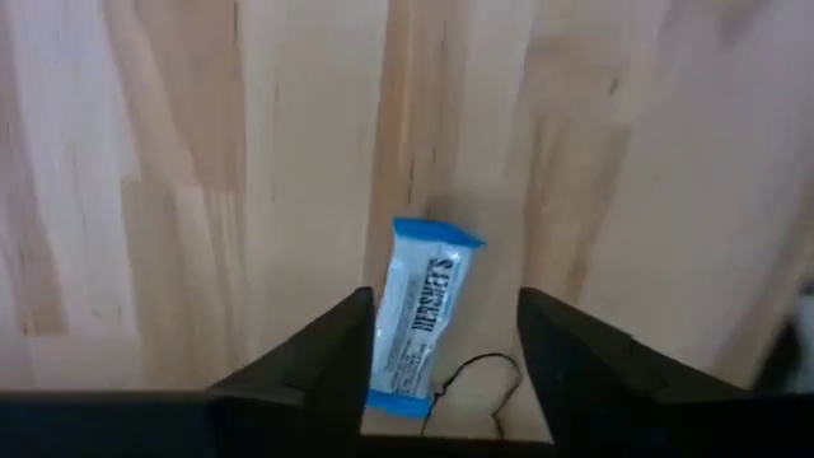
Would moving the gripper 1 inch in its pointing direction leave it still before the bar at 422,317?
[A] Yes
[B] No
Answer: A
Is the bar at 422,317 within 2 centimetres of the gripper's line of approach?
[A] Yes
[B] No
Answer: B
